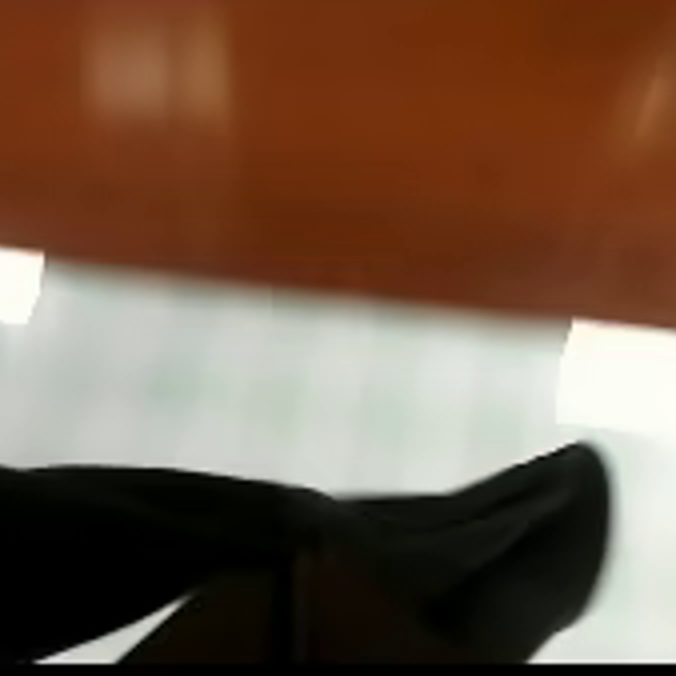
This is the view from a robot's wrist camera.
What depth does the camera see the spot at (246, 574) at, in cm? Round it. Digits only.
16
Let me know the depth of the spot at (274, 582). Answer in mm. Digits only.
161
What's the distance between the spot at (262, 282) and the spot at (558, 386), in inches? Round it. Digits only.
9
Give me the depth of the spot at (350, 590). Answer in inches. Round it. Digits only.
6
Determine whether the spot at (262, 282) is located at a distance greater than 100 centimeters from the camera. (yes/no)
no
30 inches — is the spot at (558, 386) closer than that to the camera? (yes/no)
yes
